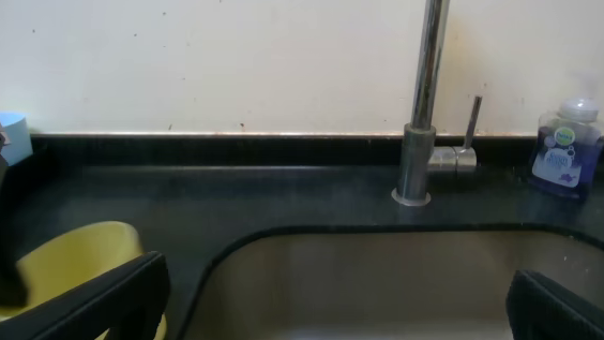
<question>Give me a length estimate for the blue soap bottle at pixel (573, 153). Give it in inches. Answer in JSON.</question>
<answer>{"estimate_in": 4.9}</answer>
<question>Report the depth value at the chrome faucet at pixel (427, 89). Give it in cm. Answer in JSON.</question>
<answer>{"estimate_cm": 37.7}</answer>
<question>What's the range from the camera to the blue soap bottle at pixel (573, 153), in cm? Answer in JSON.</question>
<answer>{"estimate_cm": 43.3}</answer>
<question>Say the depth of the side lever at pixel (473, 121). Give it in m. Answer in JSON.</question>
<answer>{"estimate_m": 0.425}</answer>
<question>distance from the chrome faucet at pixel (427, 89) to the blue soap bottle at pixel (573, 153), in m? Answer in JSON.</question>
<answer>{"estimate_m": 0.216}</answer>
